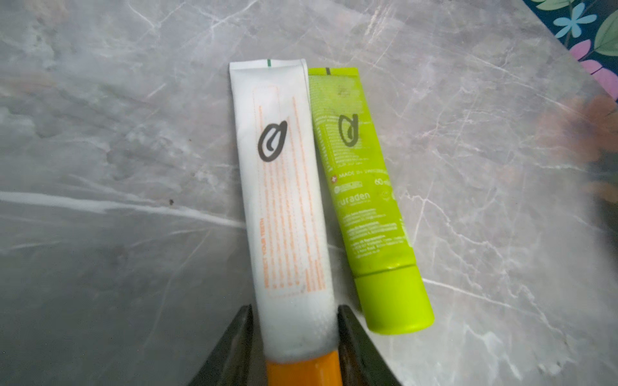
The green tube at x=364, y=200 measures 3.0cm across.
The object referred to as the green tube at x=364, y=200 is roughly 13.6cm long.
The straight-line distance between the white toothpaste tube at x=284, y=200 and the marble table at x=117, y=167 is 8.2cm.
